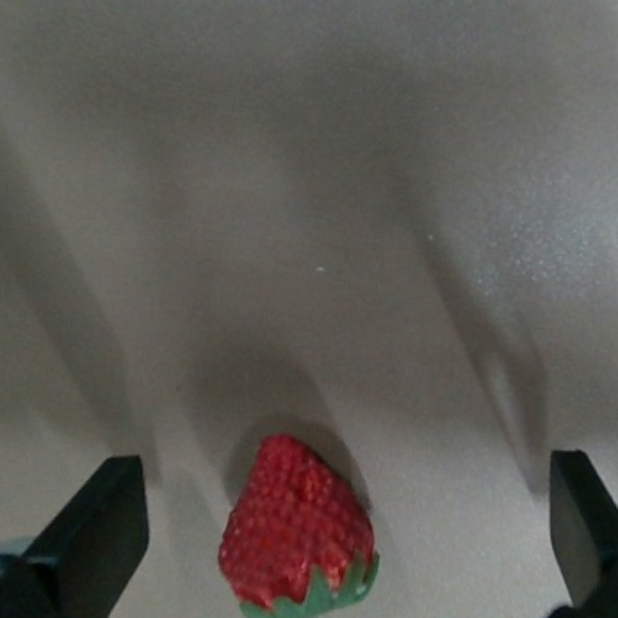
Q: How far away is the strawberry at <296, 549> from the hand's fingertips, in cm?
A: 2.8 cm.
